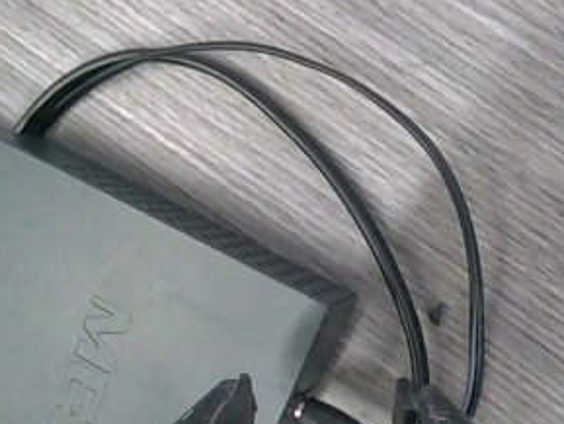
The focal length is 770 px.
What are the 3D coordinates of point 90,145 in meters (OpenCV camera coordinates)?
(-0.051, -0.017, 0.215)

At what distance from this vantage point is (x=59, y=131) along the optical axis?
21.8 centimetres

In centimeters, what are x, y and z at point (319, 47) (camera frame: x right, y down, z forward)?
(0.9, -3.9, 19.2)

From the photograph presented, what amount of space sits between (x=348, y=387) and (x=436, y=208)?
0.169 feet

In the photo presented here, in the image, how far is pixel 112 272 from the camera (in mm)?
185

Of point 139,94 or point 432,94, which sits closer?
point 432,94

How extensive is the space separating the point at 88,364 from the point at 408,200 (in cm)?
8.8

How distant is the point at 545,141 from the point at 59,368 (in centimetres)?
12.9

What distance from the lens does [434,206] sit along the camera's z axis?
185 mm

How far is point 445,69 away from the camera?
0.599 feet

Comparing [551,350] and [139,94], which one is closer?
[551,350]

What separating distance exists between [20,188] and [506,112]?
0.118 meters

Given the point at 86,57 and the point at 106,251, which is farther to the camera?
the point at 86,57

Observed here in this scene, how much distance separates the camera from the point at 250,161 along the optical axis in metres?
0.200

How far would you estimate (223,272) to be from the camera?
175 mm

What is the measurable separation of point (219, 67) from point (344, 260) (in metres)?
0.058

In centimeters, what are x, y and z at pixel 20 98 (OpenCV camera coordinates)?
(-7.2, -3.0, 22.1)

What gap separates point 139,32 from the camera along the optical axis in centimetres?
20.8

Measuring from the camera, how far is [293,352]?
169mm

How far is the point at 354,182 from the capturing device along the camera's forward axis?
19.1 cm

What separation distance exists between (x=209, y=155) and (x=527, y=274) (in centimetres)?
8.6
